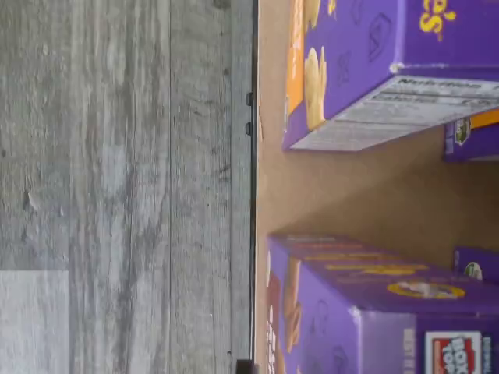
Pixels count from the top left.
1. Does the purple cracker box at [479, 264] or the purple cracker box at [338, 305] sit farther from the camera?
purple cracker box at [479, 264]
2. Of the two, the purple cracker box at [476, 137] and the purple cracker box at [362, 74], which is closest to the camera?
purple cracker box at [362, 74]
